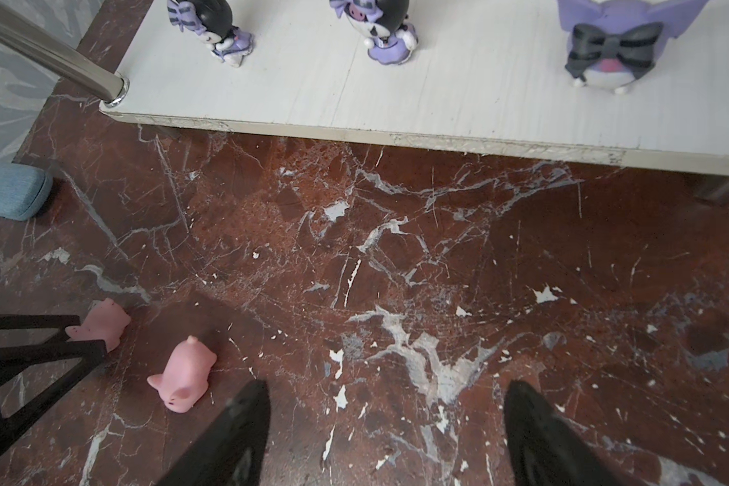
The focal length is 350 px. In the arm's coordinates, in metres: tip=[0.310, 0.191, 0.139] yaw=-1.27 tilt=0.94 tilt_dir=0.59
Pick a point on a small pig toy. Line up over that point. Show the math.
Small pig toy: pixel (181, 383)
Spot straight below the gripper: (460, 379)
Gap right in the picture ≈ -0.191 m
Gap up in the picture ≈ -0.002 m
Picture right, in the arm's axes = (cos(yaw), sin(yaw)) = (cos(-1.27), sin(-1.27)) = (0.296, -0.955)
Picture up, in the arm's axes = (-sin(yaw), cos(yaw)) = (0.955, 0.296)
Move = gap right × picture right + gap up × picture up = -0.191 × (0.296, -0.955) + (-0.002) × (0.955, 0.296) = (-0.058, 0.182) m
New position = tip + move = (0.310, 0.191) + (-0.058, 0.182) = (0.252, 0.373) m
Length of the move = √((-0.058)² + 0.182²) = 0.191 m
Already lined up (within 0.02 m)? 0.191 ≥ 0.02, so no
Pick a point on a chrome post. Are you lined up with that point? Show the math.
Chrome post: pixel (7, 26)
Spot straight below the gripper: (460, 379)
Gap right in the picture ≈ -0.283 m
Gap up in the picture ≈ 0.224 m
Picture right, in the arm's axes = (cos(yaw), sin(yaw)) = (cos(-1.27), sin(-1.27)) = (0.296, -0.955)
Picture up, in the arm's axes = (-sin(yaw), cos(yaw)) = (0.955, 0.296)
Move = gap right × picture right + gap up × picture up = -0.283 × (0.296, -0.955) + 0.224 × (0.955, 0.296) = (0.130, 0.337) m
New position = tip + move = (0.310, 0.191) + (0.130, 0.337) = (0.440, 0.528) m
Length of the move = √(0.130² + 0.337²) = 0.361 m
Lined up (within 0.02 m)? 0.361 ≥ 0.02, so no
